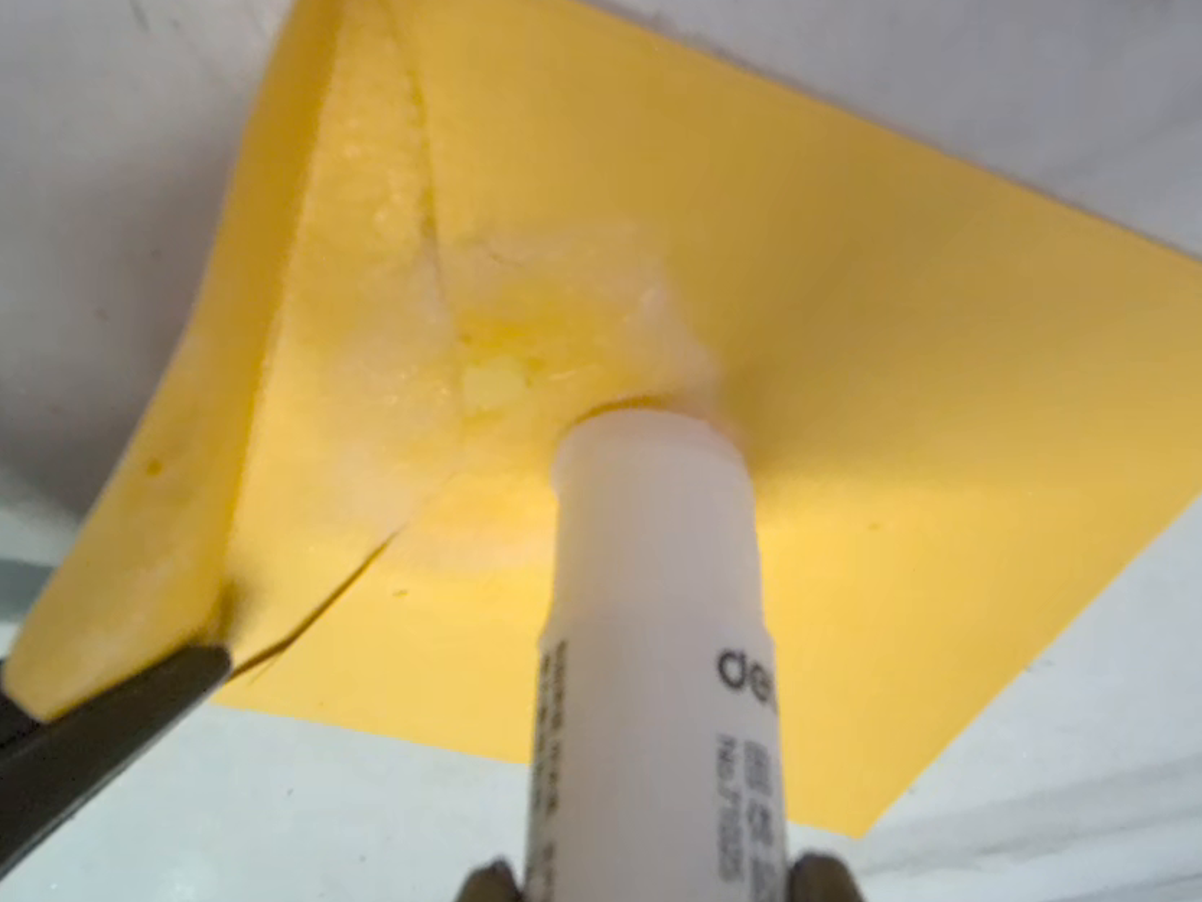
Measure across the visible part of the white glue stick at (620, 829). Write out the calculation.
True span ≈ 2.3 cm
Edge pixels: (530, 829), (784, 829)
Span in pixels = 784 − 530 = 254 px
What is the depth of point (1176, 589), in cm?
13.3
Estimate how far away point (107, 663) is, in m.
0.110
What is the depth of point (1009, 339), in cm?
10.7
